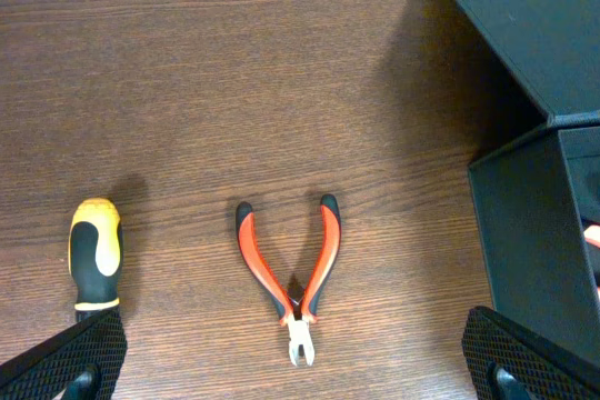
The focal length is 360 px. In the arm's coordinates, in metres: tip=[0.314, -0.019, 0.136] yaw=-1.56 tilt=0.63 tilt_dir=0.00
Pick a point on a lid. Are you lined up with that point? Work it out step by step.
Lid: pixel (570, 46)
Going straight down, the gripper lands at: (292, 289)
Error right in the picture ≈ 0.161 m
Error up in the picture ≈ 0.141 m
Picture right, in the arm's axes = (cos(yaw), sin(yaw)) = (cos(-1.56), sin(-1.56)) = (0.011, -1.000)
Picture up, in the arm's axes = (-sin(yaw), cos(yaw)) = (1.000, 0.011)
Move = error right · picture right + error up · picture up = 0.161 · (0.011, -1.000) + 0.141 · (1.000, 0.011) = (0.143, -0.159) m
Goal = tip + move = (0.314, -0.019) + (0.143, -0.159) = (0.457, -0.178) m
Distance to move = √(0.143² + (-0.159)²) = 0.214 m
Lined up (within 0.02 m)? 0.214 ≥ 0.02, so no
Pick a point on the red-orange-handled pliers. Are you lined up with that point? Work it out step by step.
Red-orange-handled pliers: pixel (255, 260)
Going straight down, the gripper lands at: (292, 289)
Error right in the picture ≈ -0.025 m
Error up in the picture ≈ 0.018 m
Picture right, in the arm's axes = (cos(yaw), sin(yaw)) = (cos(-1.56), sin(-1.56)) = (0.011, -1.000)
Picture up, in the arm's axes = (-sin(yaw), cos(yaw)) = (1.000, 0.011)
Move = error right · picture right + error up · picture up = -0.025 · (0.011, -1.000) + 0.018 · (1.000, 0.011) = (0.018, 0.025) m
Goal = tip + move = (0.314, -0.019) + (0.018, 0.025) = (0.332, 0.006) m
Distance to move = √(0.018² + 0.025²) = 0.031 m
Lined up (within 0.02 m)? 0.031 ≥ 0.02, so no
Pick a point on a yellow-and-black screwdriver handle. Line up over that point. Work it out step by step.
Yellow-and-black screwdriver handle: pixel (97, 233)
Going straight down, the gripper lands at: (292, 289)
Error right in the picture ≈ -0.116 m
Error up in the picture ≈ 0.033 m
Picture right, in the arm's axes = (cos(yaw), sin(yaw)) = (cos(-1.56), sin(-1.56)) = (0.011, -1.000)
Picture up, in the arm's axes = (-sin(yaw), cos(yaw)) = (1.000, 0.011)
Move = error right · picture right + error up · picture up = -0.116 · (0.011, -1.000) + 0.033 · (1.000, 0.011) = (0.032, 0.116) m
Goal = tip + move = (0.314, -0.019) + (0.032, 0.116) = (0.346, 0.097) m
Distance to move = √(0.032² + 0.116²) = 0.120 m
Lined up before the move (within 0.02 m)? 0.120 ≥ 0.02, so no
